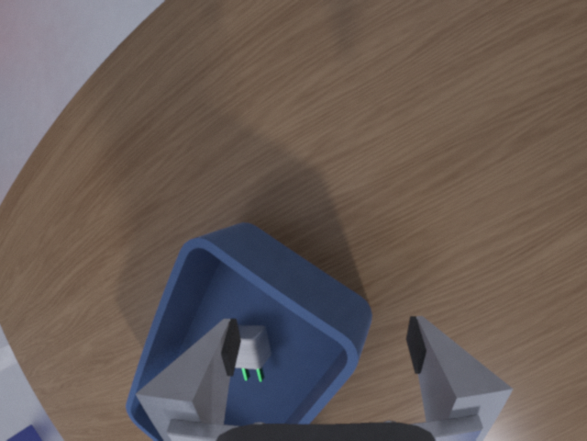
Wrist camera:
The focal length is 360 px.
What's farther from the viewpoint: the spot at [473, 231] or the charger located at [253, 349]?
The charger located at [253, 349] is deeper.

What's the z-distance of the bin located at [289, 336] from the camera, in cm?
Roughly 25.8 cm from the viewpoint.

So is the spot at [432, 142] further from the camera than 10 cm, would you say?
Yep.

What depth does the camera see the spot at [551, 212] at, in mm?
I'd say 187 mm.

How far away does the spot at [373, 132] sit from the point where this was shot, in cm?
Approximately 21.9 cm.

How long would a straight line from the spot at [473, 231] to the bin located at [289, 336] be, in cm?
Around 15.1 cm, point to point.

